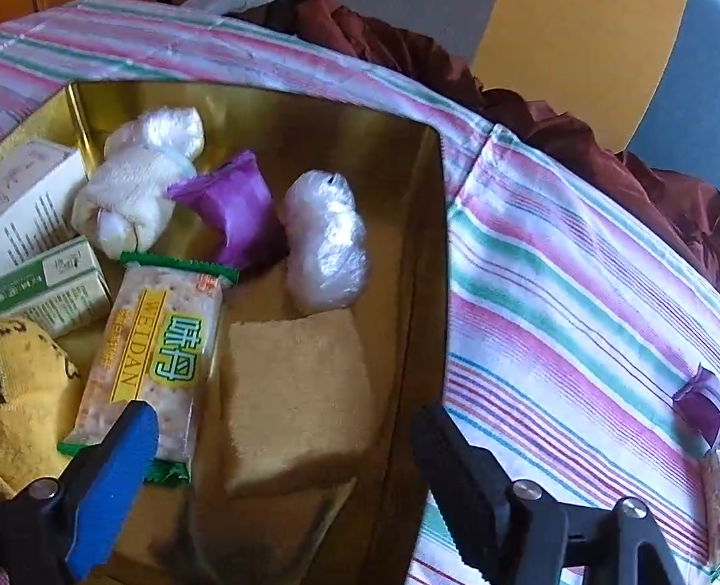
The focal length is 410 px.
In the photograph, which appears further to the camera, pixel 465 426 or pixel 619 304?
pixel 619 304

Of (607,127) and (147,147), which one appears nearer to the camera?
(147,147)

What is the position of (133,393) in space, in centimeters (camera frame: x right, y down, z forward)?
(-8.6, 4.0, 13.8)

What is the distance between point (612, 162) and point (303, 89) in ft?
1.046

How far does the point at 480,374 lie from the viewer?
0.689 feet

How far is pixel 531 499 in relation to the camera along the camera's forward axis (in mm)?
73

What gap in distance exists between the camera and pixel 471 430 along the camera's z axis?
0.626 ft

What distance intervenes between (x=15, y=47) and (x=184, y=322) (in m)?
0.589

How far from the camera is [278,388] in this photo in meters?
0.144

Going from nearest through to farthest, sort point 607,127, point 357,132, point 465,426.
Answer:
point 465,426 < point 357,132 < point 607,127

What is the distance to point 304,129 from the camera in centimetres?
25.4

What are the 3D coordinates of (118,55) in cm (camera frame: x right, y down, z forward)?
(-25.6, -27.0, 34.3)

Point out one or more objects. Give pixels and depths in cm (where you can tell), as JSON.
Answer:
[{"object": "tan sponge", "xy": [300, 402], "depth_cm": 14.4}, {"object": "cracker pack", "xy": [159, 355], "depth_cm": 15.1}, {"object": "yellow sock", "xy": [26, 382], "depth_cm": 11.1}, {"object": "gold tin", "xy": [427, 295], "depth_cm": 19.1}, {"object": "purple packet", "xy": [700, 402]}]

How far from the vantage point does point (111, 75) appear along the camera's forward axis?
12.49 inches

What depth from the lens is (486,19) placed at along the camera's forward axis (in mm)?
683

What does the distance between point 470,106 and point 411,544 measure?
16.20 inches

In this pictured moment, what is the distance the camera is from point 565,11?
1.966ft

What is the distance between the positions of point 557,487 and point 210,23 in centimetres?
56.7
